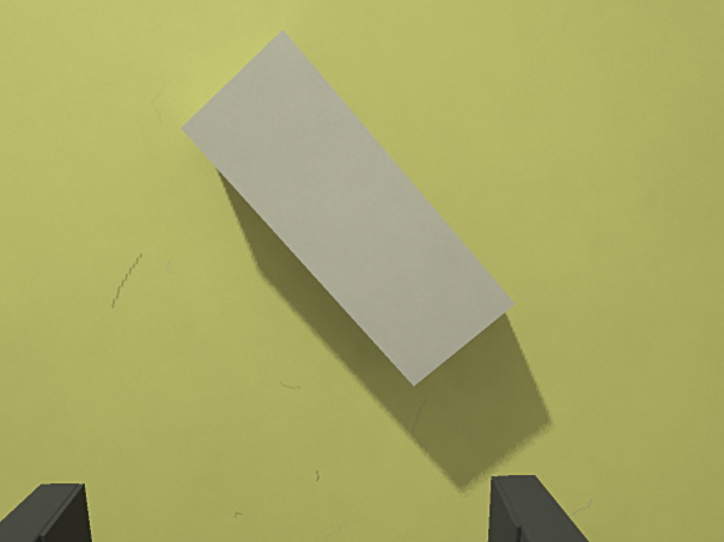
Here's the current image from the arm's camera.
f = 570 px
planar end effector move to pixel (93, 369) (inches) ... 2.1 left; 0.6 up
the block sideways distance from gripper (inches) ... 0.4 right
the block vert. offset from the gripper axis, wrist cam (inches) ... 2.2 up
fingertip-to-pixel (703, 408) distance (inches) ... 4.4
